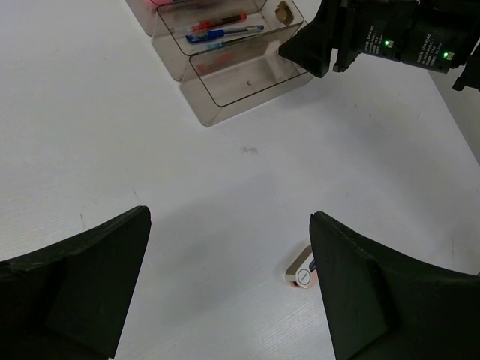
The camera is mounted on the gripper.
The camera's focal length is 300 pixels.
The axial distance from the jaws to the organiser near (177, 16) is 39 cm.
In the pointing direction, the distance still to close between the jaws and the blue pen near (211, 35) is 39 cm.
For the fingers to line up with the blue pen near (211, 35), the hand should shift 4 cm left.
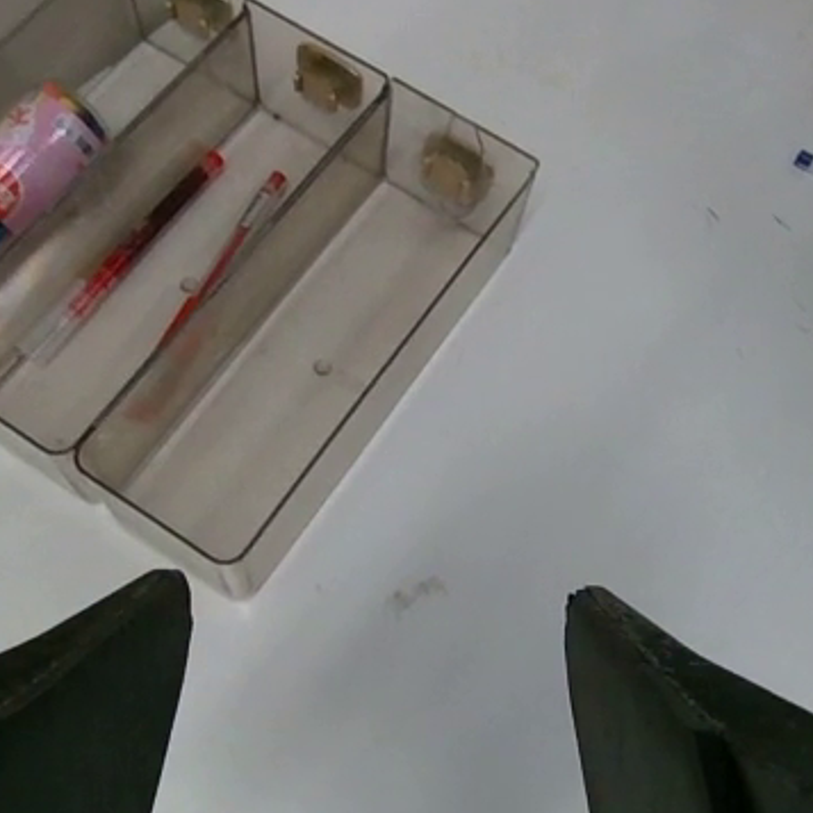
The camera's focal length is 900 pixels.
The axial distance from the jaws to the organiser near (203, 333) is 21 cm.
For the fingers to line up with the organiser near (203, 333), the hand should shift 8 cm left.
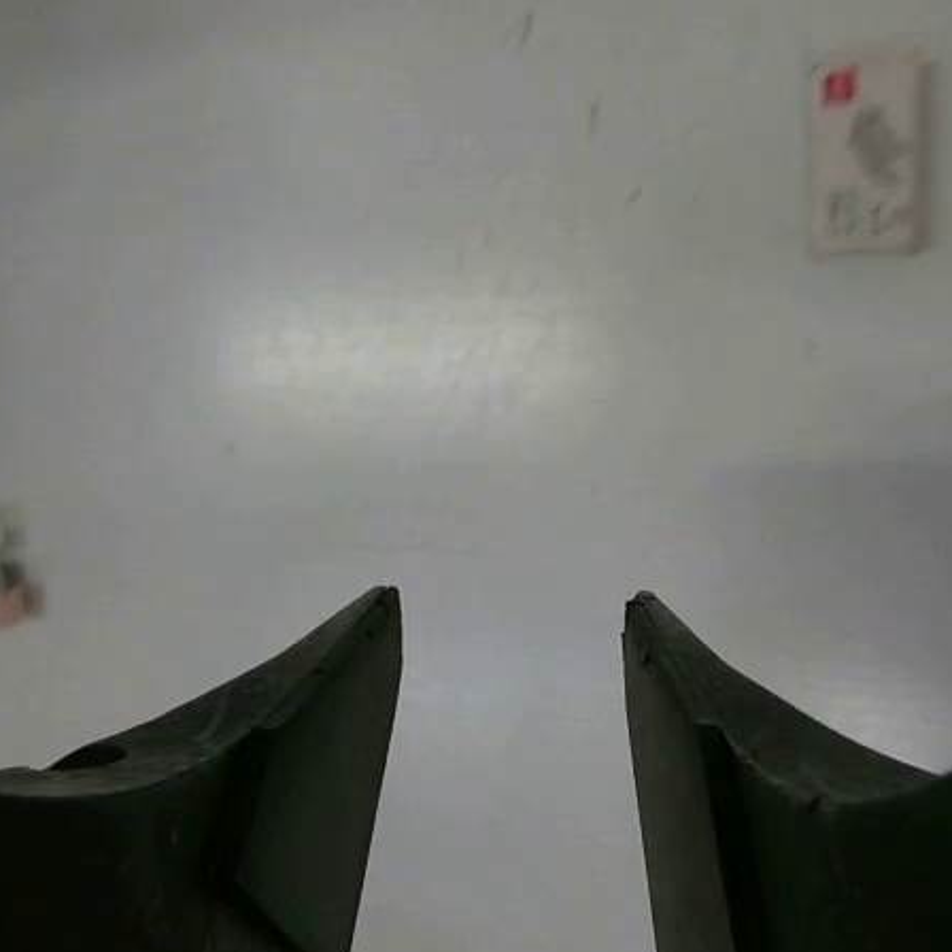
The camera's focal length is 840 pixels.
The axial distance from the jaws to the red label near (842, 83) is 17 cm.
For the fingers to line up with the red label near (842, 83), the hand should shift 9 cm right.
